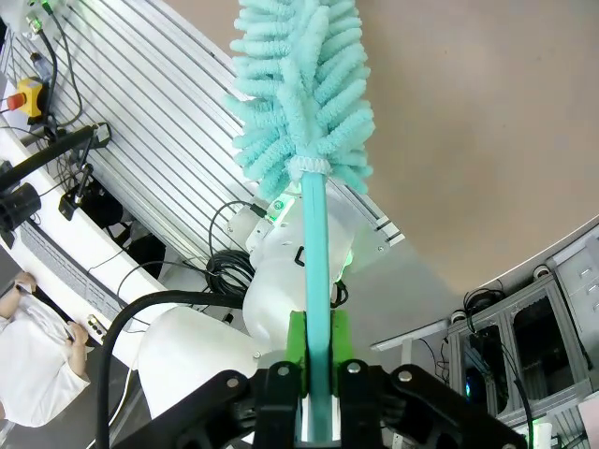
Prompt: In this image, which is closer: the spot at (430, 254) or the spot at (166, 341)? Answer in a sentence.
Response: Of the spot at (430, 254) and the spot at (166, 341), nearest the camera position is the spot at (166, 341).

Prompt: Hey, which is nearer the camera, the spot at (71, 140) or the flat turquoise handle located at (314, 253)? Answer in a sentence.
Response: Out of the spot at (71, 140) and the flat turquoise handle located at (314, 253), closest to the camera is the flat turquoise handle located at (314, 253).

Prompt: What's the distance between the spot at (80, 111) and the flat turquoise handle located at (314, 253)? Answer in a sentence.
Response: The direct distance between the spot at (80, 111) and the flat turquoise handle located at (314, 253) works out to 63.6cm.

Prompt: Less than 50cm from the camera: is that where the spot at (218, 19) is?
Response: yep

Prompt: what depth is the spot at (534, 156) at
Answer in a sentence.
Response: Seen from the camera, the spot at (534, 156) lies at a depth of 29.6cm.

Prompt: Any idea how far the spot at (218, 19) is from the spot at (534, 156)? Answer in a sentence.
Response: A straight line from the spot at (218, 19) to the spot at (534, 156) would be 38.1cm long.

